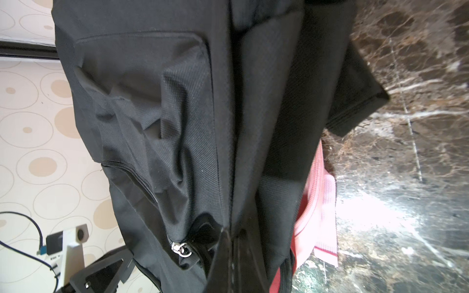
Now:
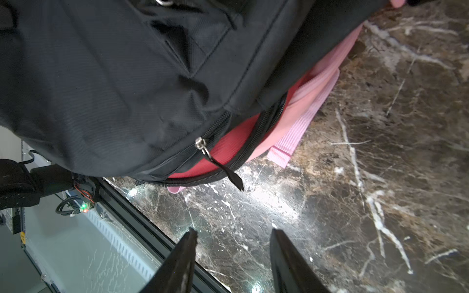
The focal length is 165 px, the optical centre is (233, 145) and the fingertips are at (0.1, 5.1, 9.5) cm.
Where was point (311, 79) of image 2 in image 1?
[306, 207]
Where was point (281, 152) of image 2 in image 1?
[326, 252]
